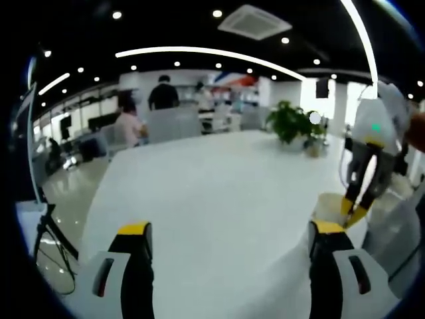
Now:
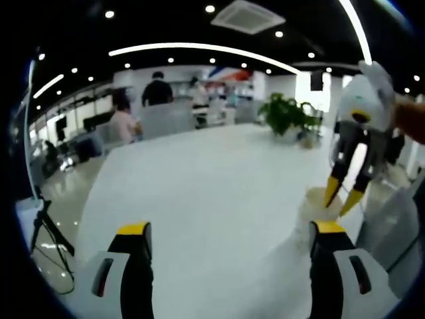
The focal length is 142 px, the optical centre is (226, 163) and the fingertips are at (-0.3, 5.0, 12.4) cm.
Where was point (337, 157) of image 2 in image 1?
[350, 178]
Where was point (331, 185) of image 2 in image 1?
[345, 205]
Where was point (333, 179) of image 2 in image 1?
[347, 200]
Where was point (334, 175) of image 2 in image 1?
[348, 196]
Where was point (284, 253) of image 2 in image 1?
[291, 261]
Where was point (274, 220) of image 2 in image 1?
[282, 230]
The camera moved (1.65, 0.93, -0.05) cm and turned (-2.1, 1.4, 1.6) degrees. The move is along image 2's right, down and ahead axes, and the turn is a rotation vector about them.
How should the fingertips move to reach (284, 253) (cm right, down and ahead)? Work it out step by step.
Match in image 1: (291, 261)
Lens distortion: too large to triangulate
Depth by eye ≈ 21.4 cm
Right of the camera ≈ 11.1 cm
Down from the camera ≈ 17.1 cm
Offset = (right, down, depth) − fingertips = (11.1, 17.1, 21.4) − (-0.3, 5.0, 12.4) = (11.4, 12.1, 9.0) cm
Is that point where the fingertips would close? no
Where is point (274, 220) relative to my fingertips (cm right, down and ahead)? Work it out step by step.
Match in image 1: (282, 230)
Lens distortion: too large to triangulate
Depth by eye ≈ 29.3 cm
Right of the camera ≈ 11.0 cm
Down from the camera ≈ 13.1 cm
Offset = (right, down, depth) − fingertips = (11.0, 13.1, 29.3) − (-0.3, 5.0, 12.4) = (11.3, 8.1, 16.9) cm
Is that point where the fingertips would close? no
